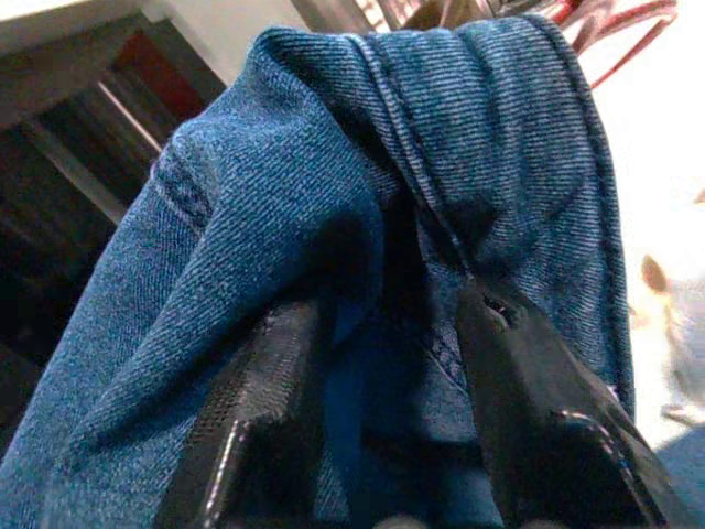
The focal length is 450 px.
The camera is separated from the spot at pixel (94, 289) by 0.105 m.
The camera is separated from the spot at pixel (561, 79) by 0.089 m.
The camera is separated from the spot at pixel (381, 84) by 0.084 m.
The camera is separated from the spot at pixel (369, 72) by 0.084 m.
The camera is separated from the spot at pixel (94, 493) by 0.078 m.
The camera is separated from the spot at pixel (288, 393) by 0.063 m.
